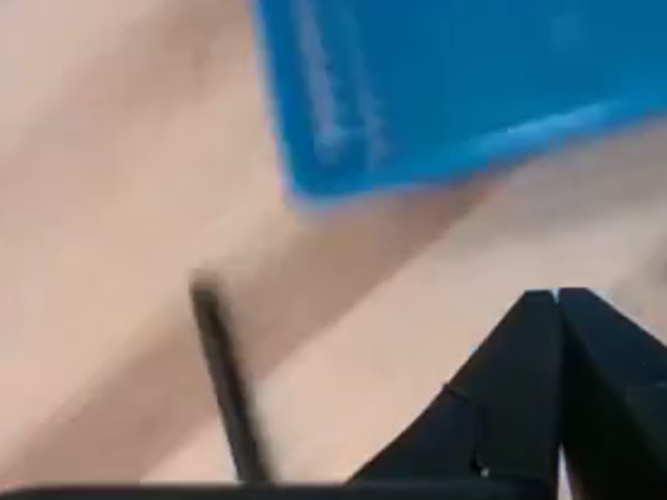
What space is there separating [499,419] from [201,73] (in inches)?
8.99

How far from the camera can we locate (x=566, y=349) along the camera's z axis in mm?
84

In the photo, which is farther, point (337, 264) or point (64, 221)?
point (64, 221)

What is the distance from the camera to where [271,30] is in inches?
8.49

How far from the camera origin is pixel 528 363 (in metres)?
0.08

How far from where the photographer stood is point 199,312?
26.2 cm

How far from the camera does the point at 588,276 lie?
217 mm

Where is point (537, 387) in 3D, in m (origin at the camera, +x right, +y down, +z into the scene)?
(0.020, 0.013, 0.074)

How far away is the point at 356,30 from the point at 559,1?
65 millimetres

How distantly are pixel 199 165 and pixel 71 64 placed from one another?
0.218 feet

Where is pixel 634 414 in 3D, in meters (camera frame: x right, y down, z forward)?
(0.027, 0.015, 0.067)

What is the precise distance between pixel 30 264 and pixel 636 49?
21.3cm

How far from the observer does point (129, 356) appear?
272 mm

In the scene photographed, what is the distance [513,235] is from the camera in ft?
0.74

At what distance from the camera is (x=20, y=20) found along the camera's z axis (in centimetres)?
30.8

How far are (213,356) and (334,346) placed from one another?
3.9 centimetres

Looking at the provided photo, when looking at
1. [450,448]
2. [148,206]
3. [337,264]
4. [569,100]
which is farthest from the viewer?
[148,206]

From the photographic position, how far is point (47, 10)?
304 mm

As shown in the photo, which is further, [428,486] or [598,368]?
[598,368]

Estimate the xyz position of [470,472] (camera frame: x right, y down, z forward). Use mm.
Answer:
(11, 17, 60)

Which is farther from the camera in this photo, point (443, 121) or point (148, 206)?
point (148, 206)

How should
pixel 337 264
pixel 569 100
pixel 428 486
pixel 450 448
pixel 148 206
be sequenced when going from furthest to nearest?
pixel 148 206 > pixel 337 264 > pixel 569 100 > pixel 450 448 > pixel 428 486
